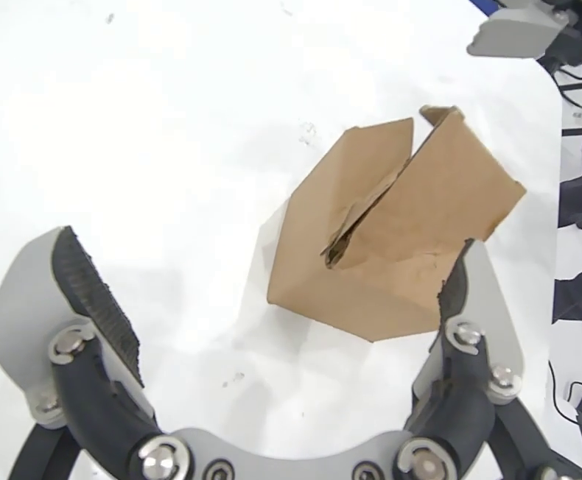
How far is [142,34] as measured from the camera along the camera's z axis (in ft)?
0.82

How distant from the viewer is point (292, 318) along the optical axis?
22.4 centimetres

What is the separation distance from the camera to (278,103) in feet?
0.93

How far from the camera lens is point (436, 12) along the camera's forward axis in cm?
44.4

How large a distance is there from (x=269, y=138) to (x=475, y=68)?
33.2cm

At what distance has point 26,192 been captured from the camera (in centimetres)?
18.6

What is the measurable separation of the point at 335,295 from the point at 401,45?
1.091ft

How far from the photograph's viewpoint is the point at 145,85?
238 mm

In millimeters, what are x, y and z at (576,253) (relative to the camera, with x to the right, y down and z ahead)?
(1283, 62, 1545)

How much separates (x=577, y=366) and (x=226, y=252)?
1.64 m

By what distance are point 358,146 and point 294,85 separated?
154 millimetres

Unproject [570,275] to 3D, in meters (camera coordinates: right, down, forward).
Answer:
(1.189, 0.152, 1.467)

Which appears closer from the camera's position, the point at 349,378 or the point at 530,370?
the point at 349,378

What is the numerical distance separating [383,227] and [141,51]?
0.715 ft

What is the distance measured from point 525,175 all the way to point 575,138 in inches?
83.84

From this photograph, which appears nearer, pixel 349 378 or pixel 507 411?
pixel 507 411

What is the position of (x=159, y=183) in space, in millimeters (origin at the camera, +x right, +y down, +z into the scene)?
(-82, -35, 219)

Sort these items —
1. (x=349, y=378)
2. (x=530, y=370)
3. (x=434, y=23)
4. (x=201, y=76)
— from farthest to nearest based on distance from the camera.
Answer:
(x=434, y=23) → (x=530, y=370) → (x=201, y=76) → (x=349, y=378)

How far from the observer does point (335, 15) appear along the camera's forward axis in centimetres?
35.5

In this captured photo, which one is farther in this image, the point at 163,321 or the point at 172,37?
the point at 172,37

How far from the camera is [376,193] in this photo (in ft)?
0.48

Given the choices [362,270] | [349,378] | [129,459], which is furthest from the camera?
[349,378]

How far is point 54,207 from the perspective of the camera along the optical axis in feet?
0.62
